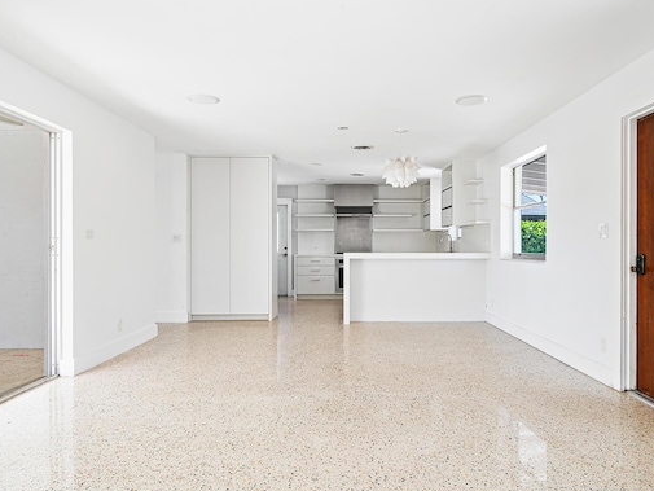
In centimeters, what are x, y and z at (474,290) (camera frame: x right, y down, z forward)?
(214, 66, 674)

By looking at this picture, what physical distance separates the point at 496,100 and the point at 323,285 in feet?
21.5

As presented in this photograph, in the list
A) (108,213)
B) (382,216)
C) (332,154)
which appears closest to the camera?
(108,213)

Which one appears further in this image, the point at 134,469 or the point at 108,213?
the point at 108,213

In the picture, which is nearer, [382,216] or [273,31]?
[273,31]

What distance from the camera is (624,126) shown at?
3.31 metres

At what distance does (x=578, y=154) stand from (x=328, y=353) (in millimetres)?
2950

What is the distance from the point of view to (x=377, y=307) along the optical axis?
6.83m

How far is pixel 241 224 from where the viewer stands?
7008 millimetres

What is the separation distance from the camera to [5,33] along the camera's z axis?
3036 millimetres

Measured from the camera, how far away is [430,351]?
472 cm

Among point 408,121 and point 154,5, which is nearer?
point 154,5

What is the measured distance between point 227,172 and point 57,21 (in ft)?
13.8

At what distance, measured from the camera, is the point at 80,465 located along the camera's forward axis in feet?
7.65

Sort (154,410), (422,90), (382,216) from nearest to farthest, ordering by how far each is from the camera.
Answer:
(154,410), (422,90), (382,216)

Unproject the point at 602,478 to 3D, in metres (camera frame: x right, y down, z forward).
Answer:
(1.23, 1.04, 2.02)

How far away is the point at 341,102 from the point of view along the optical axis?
4288 millimetres

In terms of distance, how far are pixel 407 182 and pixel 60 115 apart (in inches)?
143

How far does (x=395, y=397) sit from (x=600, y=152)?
247cm

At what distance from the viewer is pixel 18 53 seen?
3.37m

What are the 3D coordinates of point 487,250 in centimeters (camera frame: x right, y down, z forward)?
(228, 7, 658)

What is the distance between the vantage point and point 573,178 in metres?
4.05

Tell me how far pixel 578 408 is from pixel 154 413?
2.71m
